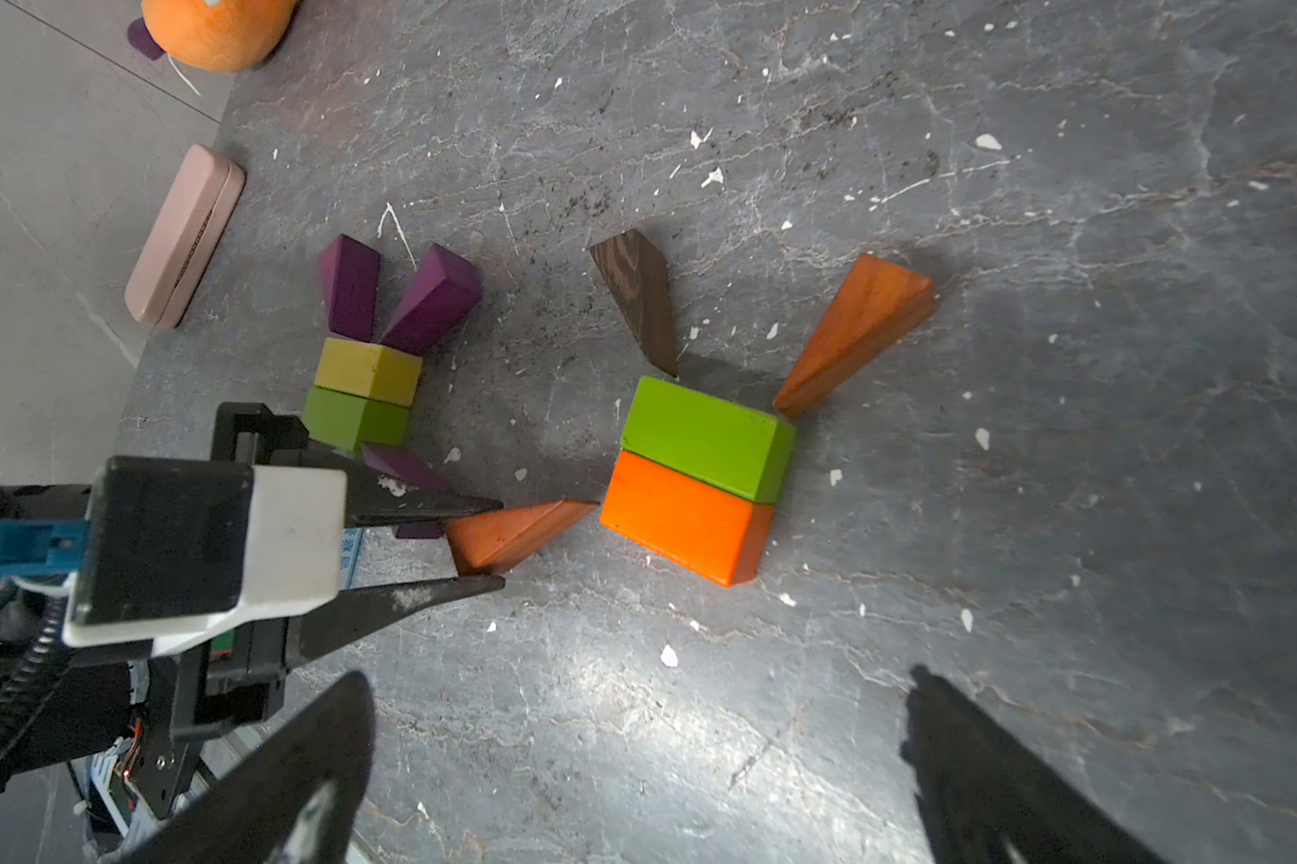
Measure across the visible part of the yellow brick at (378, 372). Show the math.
True span ≈ 6.3 cm
Opposite edges: (320, 359), (417, 382)
Apparent span = sqrt((417 - 320)^2 + (382 - 359)^2) = 100 px
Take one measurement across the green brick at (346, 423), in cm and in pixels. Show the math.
True span ≈ 6.4 cm
Opposite edges: (304, 413), (405, 437)
Apparent span = sqrt((405 - 304)^2 + (437 - 413)^2) = 104 px
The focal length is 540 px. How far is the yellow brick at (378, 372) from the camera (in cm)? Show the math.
Depth = focal length * true span / apparent span = 540 * 6.3 / 100 = 34.0 cm
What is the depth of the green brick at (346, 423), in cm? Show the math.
Depth = focal length * true span / apparent span = 540 * 6.4 / 104 = 33.2 cm
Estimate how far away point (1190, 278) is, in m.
0.167
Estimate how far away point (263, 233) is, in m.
0.471
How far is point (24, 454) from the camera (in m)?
0.561
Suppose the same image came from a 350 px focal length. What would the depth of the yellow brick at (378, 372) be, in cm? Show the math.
Depth = focal length * true span / apparent span = 350 * 6.3 / 100 = 22.1 cm
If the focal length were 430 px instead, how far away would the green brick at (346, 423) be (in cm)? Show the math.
Depth = focal length * true span / apparent span = 430 * 6.4 / 104 = 26.5 cm
